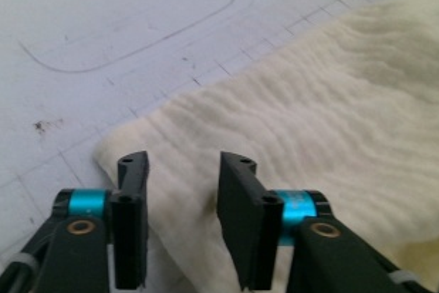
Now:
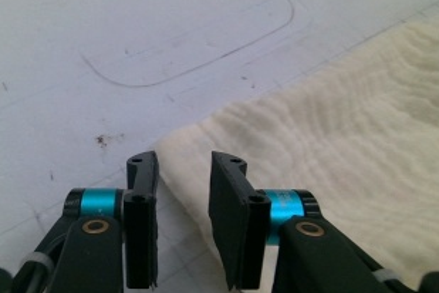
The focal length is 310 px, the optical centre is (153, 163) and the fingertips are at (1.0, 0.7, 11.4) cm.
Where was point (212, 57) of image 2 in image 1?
[153, 40]
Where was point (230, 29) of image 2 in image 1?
[172, 12]
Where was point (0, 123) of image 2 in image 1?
out of view
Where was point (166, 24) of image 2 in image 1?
[108, 9]
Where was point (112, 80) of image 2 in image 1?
[51, 66]
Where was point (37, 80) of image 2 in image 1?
out of view
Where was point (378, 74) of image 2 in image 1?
[328, 48]
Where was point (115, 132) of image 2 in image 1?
[54, 118]
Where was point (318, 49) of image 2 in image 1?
[258, 28]
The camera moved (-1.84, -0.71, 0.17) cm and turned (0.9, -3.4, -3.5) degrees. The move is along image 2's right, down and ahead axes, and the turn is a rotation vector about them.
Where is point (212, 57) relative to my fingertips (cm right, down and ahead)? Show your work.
Same point in image 1: (153, 40)
Lens distortion: small
Without the rotation = (153, 40) rotated by (-0.9, 3.4, 3.5) degrees = (179, 46)
Parallax in x = 179 - 212 = -33 px
Pixels from centre = 179 - 153 = 26 px
Depth = (focal length * move right - pixels from centre * move ahead) / parallax = (310 * (-1.84) - 26 * 0.17) / (-33) = (-570.4 - 4.42) / (-33) = -574.82 / (-33) = 17.4 cm
Right of the camera = (x - centre x) * depth / focal length = (212 - 153) * 17.4 / 310 = 3.3 cm
Down from the camera = (y - centre y) * depth / focal length = (57 - 163) * 17.4 / 310 = -5.9 cm
Offset = (right, down, depth) - fingertips = (3.3, -5.9, 17.4) - (1.0, 0.7, 11.4) = (2.3, -6.6, 6.0) cm
Between the fingers? no
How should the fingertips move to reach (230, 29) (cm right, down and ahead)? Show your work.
Same point in image 1: (172, 12)
Lens distortion: small
Without the rotation = (172, 12) rotated by (-0.9, 3.4, 3.5) degrees = (199, 19)
Parallax in x = 199 - 230 = -31 px
Pixels from centre = 199 - 153 = 46 px
Depth = (focal length * move right - pixels from centre * move ahead) / parallax = (310 * (-1.84) - 46 * 0.17) / (-31) = (-570.4 - 7.82) / (-31) = -578.22 / (-31) = 18.7 cm
Right of the camera = (x - centre x) * depth / focal length = (230 - 153) * 18.7 / 310 = 4.6 cm
Down from the camera = (y - centre y) * depth / focal length = (29 - 163) * 18.7 / 310 = -8.1 cm
Offset = (right, down, depth) - fingertips = (4.6, -8.1, 18.7) - (1.0, 0.7, 11.4) = (3.6, -8.8, 7.3) cm
Between the fingers? no
